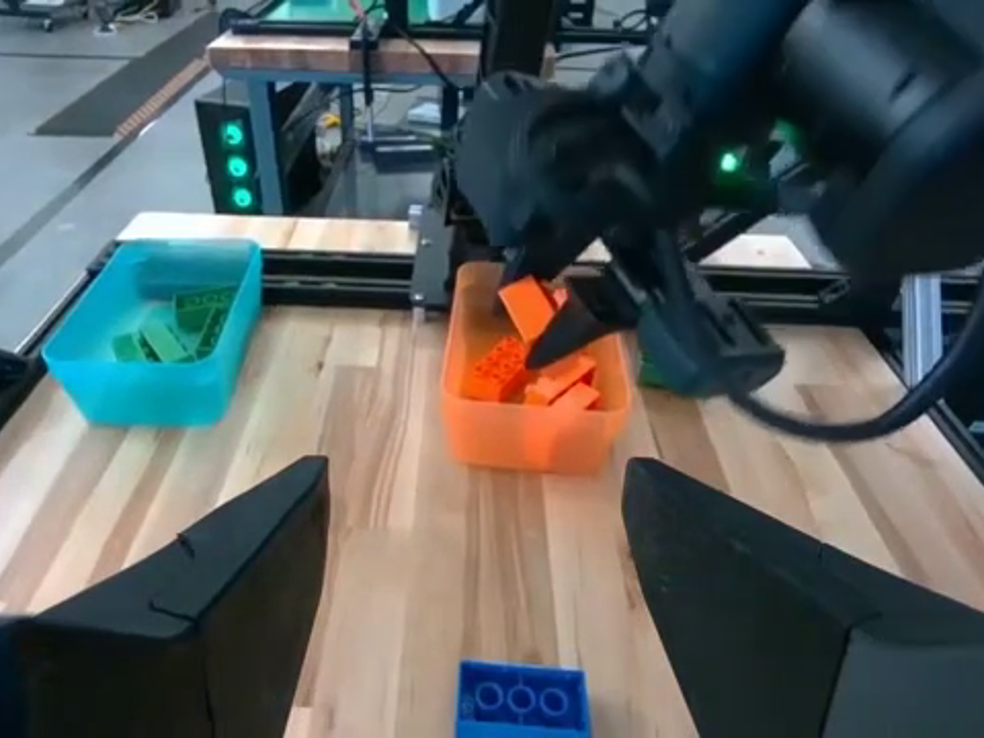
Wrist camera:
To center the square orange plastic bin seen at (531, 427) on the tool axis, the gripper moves 5.7 centimeters right and 12.8 centimeters down.
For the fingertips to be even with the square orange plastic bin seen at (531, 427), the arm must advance 30.8 centimeters.
